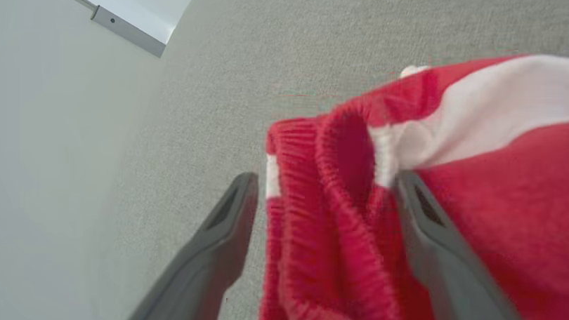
how far away is the spot at column 331, row 10 from the camera in this shot
(A) 52.1 cm (B) 24.1 cm (C) 5.1 cm (D) 11.1 cm
B
does the spot at column 479, row 100 sit closer to the lens than the spot at column 207, row 257 does
(A) Yes (B) No
B
Need depth of the spot at column 53, row 16 from the camera.
(A) 91.5 cm (B) 129.4 cm
A
If I'm looking through this camera, how far away is the spot at column 12, row 266?
(A) 372.8 cm (B) 182.1 cm (C) 88.9 cm (D) 763.2 cm
C
How much distance separates the camera from the spot at column 277, row 26?
(A) 11.1 cm (B) 29.3 cm (C) 18.1 cm
B
depth of the spot at column 4, row 180
(A) 43.8 cm (B) 21.5 cm (C) 89.0 cm
C
